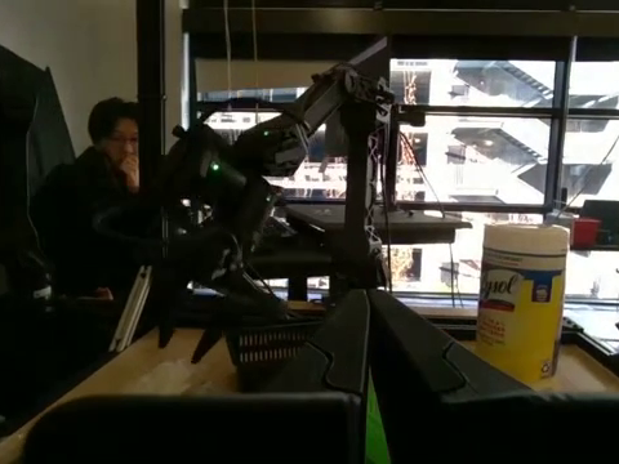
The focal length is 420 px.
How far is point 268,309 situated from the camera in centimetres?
46.9

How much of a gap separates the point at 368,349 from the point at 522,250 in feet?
1.638

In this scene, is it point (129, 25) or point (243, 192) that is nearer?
point (243, 192)

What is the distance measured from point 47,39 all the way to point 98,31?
454 mm

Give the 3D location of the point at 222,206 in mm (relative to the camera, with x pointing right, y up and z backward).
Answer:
(-91, 26, -445)

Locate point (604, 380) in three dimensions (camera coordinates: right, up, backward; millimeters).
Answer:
(406, -206, -549)

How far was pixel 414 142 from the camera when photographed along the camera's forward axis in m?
3.498

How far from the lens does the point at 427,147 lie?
3486 millimetres

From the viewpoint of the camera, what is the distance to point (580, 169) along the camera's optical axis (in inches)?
128.83

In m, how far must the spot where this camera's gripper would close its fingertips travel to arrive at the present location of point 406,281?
3.378

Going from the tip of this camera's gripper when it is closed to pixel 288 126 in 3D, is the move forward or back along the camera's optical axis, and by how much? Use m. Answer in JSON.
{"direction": "forward", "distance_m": 0.398}

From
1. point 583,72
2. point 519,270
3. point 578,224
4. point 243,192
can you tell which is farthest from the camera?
point 583,72

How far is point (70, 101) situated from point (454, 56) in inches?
116.66

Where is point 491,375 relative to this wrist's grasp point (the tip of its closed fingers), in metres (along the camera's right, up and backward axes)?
(0.011, -0.003, 0.047)

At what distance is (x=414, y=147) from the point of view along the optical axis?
350.3 centimetres

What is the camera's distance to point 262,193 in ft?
1.550

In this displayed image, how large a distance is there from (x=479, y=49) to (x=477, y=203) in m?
1.241

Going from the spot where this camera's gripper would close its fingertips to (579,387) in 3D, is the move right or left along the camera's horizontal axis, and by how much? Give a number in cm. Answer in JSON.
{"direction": "right", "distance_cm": 34.3}

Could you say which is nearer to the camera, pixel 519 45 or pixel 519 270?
pixel 519 270

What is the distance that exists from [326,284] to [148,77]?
0.619 metres

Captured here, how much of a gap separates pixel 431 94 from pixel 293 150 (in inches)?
129.16

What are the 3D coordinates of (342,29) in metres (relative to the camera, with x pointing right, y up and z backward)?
(0.264, 1.614, -3.301)

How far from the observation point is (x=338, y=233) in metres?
0.704

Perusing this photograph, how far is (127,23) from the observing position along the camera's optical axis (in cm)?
343.0

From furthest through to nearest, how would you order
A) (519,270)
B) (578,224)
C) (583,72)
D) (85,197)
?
(583,72) → (578,224) → (85,197) → (519,270)

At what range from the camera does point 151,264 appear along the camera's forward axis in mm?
734
